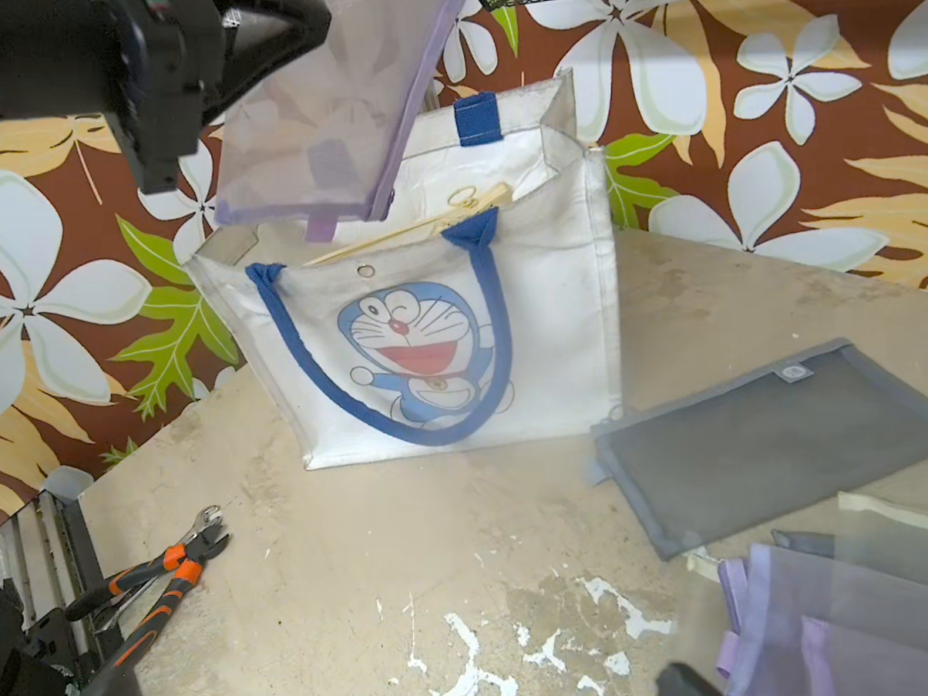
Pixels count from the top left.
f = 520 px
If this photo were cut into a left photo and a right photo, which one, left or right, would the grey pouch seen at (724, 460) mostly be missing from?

Left

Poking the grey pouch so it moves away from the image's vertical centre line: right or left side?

Left

